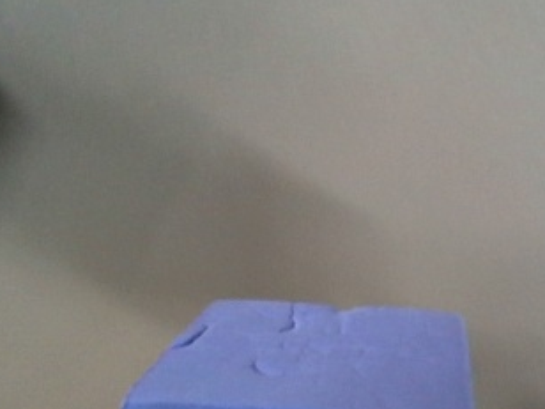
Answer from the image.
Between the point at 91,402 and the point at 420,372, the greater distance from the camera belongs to the point at 91,402.
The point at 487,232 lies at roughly 24.4 cm from the camera.
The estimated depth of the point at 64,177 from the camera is 28.2 cm.
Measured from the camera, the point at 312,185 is 25.7 cm away.
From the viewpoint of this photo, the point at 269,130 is 25.6 cm away.
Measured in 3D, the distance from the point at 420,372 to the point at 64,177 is 19.6 cm.
